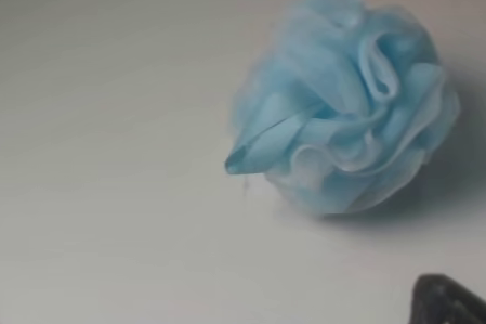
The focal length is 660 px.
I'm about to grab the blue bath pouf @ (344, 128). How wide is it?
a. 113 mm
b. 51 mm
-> a
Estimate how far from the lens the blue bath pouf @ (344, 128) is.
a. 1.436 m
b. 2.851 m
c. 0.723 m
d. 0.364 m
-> d
